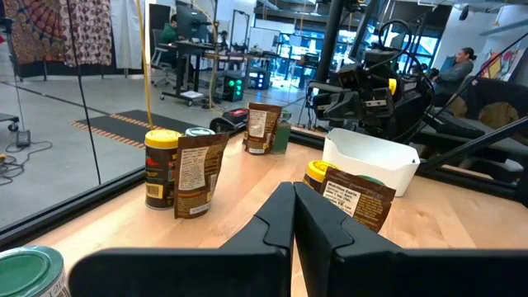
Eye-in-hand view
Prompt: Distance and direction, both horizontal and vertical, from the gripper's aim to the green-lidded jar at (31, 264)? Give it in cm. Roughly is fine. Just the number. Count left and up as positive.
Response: (14, -5)

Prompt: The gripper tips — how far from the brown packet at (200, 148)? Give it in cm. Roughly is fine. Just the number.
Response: 26

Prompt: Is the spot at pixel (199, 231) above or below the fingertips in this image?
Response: below

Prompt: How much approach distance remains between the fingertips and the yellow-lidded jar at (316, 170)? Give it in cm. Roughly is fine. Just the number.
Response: 21

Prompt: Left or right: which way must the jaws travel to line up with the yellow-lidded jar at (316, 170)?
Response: right

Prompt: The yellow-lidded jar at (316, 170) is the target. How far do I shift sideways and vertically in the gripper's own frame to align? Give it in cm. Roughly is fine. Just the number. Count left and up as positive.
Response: (-5, -8)

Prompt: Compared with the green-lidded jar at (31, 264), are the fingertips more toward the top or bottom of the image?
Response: top

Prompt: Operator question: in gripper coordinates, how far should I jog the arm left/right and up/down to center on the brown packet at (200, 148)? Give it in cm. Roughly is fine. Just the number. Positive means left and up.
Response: (10, -6)

